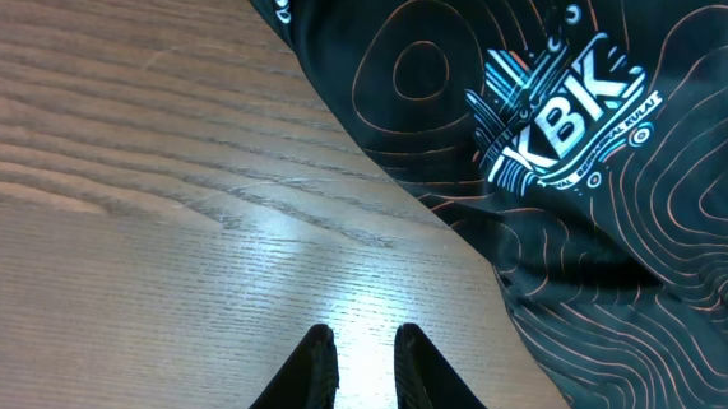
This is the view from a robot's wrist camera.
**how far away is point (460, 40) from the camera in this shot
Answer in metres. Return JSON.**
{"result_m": 0.187}

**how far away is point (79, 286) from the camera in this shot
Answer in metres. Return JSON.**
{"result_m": 0.234}

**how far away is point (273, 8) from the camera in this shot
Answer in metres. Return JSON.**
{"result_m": 0.182}

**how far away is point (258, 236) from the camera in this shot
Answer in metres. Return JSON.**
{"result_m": 0.227}

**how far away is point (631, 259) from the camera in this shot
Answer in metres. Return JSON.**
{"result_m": 0.231}

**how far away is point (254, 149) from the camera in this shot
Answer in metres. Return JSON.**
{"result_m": 0.209}

